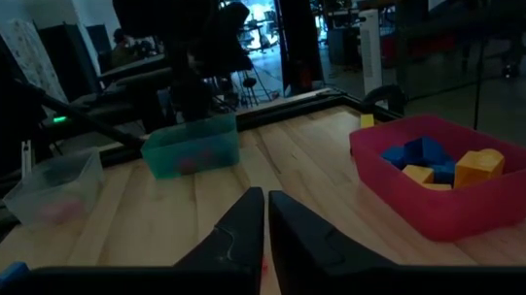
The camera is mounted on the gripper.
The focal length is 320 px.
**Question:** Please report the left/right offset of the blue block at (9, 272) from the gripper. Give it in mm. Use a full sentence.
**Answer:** Taken left-right from the claw, the blue block at (9, 272) is located 290 millimetres left.

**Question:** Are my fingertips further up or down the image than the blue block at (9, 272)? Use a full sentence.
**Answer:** In the image, the fingertips appear further up.

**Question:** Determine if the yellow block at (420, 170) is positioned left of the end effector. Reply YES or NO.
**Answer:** NO

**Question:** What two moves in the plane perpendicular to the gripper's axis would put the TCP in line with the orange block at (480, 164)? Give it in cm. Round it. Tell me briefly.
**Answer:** You'd move 23 centimetres right and 7 centimetres down.

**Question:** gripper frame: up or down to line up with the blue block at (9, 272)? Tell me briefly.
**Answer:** Shift down.

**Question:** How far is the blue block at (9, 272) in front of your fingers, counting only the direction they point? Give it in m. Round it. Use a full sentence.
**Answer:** Only counting the approach direction, the blue block at (9, 272) is forward of the fingertip plane by 0.21 metres.

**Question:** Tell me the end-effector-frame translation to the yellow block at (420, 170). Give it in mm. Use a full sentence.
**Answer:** Move the gripper 212 millimetres right, 106 millimetres down and 256 millimetres forward.

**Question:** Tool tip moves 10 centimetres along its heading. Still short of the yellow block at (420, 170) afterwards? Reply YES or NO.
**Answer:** YES

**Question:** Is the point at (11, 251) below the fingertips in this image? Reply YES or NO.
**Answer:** YES.

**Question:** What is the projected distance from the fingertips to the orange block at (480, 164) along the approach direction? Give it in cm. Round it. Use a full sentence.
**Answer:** Along where the gripper points, the separation between its tips and the orange block at (480, 164) is 19 centimetres.

